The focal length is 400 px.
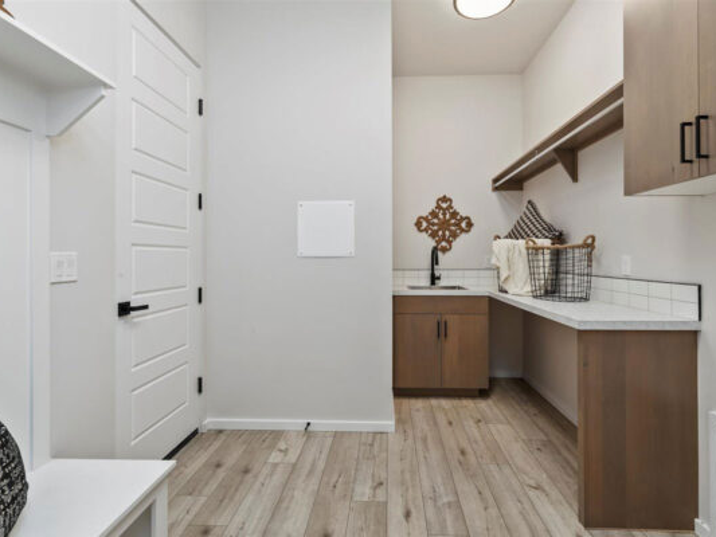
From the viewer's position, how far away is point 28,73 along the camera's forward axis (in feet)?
4.25

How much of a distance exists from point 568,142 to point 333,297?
1829 millimetres

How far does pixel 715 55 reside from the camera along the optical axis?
1120 millimetres

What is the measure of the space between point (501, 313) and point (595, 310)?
1.95 meters

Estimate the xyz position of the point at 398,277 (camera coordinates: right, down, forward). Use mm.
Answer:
(398, 85, 3884)

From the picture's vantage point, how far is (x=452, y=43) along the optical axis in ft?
10.7

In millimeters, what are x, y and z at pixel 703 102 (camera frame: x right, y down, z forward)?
(1046, -502, 1170)

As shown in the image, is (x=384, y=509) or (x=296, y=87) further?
(x=296, y=87)

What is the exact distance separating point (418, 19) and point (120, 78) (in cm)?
210

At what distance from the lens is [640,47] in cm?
148

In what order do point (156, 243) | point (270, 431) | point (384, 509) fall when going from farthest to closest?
1. point (270, 431)
2. point (156, 243)
3. point (384, 509)

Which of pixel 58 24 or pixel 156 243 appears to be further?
pixel 156 243

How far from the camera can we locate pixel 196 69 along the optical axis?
262 centimetres

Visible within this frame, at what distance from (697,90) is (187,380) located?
2.78 meters

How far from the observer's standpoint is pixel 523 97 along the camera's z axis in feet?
12.3

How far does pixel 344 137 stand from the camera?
105 inches

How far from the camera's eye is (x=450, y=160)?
3828 millimetres

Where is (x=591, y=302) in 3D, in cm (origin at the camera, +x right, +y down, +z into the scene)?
(136, 20, 227)

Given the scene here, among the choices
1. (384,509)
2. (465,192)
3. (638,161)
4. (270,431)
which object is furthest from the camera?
(465,192)

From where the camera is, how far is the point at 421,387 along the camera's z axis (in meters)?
3.23

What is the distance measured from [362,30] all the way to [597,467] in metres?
2.79

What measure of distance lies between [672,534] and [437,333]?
1.84 meters
